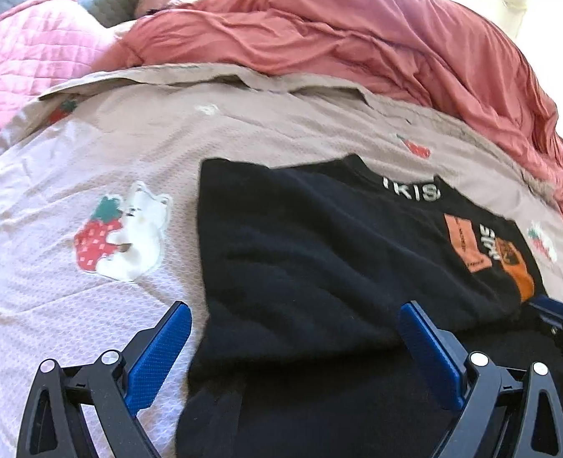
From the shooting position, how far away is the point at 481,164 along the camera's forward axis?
15.84 inches

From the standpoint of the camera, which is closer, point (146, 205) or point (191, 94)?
point (146, 205)

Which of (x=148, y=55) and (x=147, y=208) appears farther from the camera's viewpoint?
(x=148, y=55)

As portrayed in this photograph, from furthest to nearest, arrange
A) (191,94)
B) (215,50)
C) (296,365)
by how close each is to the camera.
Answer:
1. (215,50)
2. (191,94)
3. (296,365)

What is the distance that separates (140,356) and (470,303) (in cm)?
20.5

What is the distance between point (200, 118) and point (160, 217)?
172 millimetres

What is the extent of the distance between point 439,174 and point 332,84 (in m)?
0.24

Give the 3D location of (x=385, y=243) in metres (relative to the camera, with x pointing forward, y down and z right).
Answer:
(0.165, 0.010, 0.071)

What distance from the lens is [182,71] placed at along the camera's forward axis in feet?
1.14

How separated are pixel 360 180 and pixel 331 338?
17.3cm

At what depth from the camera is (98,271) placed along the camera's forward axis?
0.475 feet

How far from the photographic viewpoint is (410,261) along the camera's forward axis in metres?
0.16

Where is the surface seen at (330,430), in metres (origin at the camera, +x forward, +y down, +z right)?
(0.093, 0.096, 0.022)

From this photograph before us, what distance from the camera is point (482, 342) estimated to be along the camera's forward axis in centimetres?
14.0

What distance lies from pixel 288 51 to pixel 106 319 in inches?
19.43

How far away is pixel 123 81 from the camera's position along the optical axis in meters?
0.29

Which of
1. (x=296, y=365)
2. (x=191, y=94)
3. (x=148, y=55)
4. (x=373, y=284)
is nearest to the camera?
(x=296, y=365)

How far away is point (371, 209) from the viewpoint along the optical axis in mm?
192

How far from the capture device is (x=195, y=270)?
6.42 inches

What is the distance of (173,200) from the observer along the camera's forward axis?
0.20 meters

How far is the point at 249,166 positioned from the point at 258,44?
1.169 feet

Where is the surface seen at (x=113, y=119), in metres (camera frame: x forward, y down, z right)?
(0.270, -0.147, -0.228)

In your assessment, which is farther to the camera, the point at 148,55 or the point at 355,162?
the point at 148,55
